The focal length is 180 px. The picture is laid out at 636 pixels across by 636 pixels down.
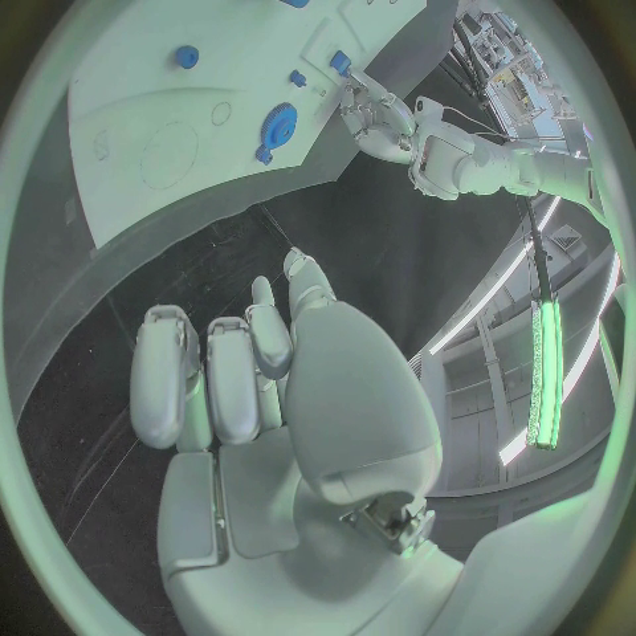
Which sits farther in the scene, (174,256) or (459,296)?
(459,296)

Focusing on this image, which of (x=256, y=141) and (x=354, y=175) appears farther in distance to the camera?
(x=354, y=175)

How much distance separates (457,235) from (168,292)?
137.3 cm

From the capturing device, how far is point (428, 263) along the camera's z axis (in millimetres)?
829

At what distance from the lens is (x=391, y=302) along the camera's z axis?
3.318ft

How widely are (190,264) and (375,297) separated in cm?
98.6

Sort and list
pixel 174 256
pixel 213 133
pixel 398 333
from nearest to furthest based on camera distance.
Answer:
pixel 213 133 < pixel 174 256 < pixel 398 333

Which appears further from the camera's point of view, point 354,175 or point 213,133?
point 354,175

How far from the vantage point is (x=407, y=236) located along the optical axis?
798 mm

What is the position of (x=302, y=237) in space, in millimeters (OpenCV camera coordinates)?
(-50, -348, 940)

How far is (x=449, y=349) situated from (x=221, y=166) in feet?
10.509

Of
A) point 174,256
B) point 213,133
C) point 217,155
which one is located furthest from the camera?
point 174,256

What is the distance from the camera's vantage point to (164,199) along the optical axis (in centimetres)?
14.7

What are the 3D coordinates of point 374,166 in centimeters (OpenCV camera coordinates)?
(29.2, -56.7, 69.2)

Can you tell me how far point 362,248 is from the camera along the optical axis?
0.893m

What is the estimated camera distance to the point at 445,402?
2070 mm

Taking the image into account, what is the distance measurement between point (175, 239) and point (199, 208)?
52 millimetres

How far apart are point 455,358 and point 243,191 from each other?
305.9 centimetres

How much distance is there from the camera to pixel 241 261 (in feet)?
2.638

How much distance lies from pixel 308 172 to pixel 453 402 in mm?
3077

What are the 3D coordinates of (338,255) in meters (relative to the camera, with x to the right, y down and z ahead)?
(0.144, -0.269, 0.936)

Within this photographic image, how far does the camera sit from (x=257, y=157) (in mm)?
220

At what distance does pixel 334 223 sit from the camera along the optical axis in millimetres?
866
